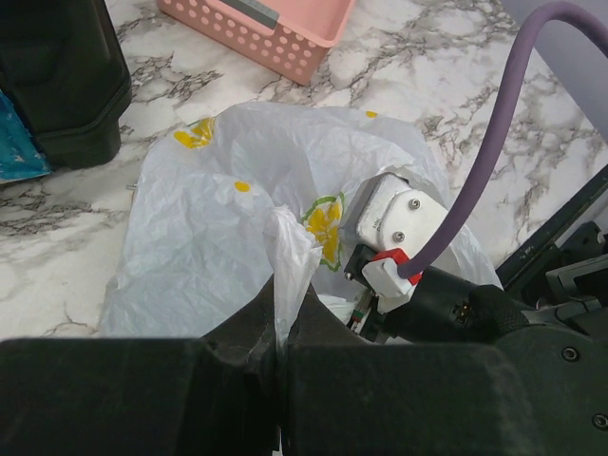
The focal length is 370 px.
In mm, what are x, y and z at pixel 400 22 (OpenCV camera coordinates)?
(141, -317, 556)

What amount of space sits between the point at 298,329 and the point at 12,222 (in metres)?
0.339

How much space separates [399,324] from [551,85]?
2.092ft

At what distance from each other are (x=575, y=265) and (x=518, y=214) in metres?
0.320

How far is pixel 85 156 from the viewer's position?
318mm

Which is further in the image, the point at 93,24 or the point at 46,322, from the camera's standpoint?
the point at 46,322

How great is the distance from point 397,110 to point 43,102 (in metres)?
0.405

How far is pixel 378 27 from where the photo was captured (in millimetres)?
537

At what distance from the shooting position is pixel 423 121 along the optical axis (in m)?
0.510

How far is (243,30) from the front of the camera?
405mm

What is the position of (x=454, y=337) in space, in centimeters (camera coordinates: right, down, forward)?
(8.3, 5.9, 20.7)

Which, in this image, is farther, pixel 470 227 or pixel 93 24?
pixel 470 227

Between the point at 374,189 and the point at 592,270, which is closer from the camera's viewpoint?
the point at 374,189

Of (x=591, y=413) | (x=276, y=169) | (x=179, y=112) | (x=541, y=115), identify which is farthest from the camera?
(x=541, y=115)

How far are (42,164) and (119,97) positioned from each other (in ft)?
0.240

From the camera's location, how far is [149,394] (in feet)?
0.102

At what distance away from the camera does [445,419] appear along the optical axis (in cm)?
3.0

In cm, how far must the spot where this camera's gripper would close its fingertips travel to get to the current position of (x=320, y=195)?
12.3

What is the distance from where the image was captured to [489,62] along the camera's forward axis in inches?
23.58

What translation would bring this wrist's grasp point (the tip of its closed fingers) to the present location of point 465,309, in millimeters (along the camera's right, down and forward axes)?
(95, 24, 58)

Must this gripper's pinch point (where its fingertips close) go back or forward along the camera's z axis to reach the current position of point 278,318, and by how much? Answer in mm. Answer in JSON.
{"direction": "back", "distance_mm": 54}

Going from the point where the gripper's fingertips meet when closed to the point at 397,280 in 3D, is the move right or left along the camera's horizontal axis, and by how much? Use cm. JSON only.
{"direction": "right", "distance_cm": 4.8}

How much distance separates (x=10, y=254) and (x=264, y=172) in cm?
22.8

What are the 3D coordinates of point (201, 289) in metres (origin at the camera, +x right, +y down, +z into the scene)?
(-0.068, 0.037, 0.243)

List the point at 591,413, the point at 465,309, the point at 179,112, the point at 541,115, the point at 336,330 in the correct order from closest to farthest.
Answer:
the point at 336,330 < the point at 591,413 < the point at 465,309 < the point at 179,112 < the point at 541,115

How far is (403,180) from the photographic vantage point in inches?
7.49

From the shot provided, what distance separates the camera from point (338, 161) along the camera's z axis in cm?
26.7
